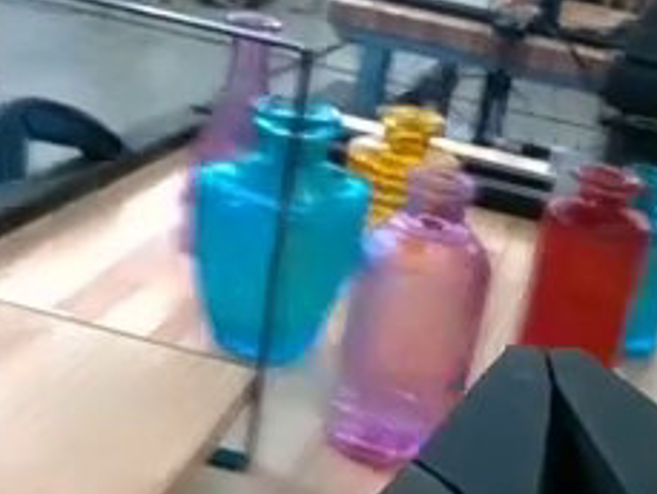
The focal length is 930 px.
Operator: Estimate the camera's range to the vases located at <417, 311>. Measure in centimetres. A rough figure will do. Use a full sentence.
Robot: Measured from the camera, the vases located at <417, 311> is 39 cm away.
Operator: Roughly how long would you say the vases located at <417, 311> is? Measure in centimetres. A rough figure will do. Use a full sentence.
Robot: End to end, the vases located at <417, 311> spans about 14 cm.
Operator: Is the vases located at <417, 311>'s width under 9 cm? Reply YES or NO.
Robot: YES
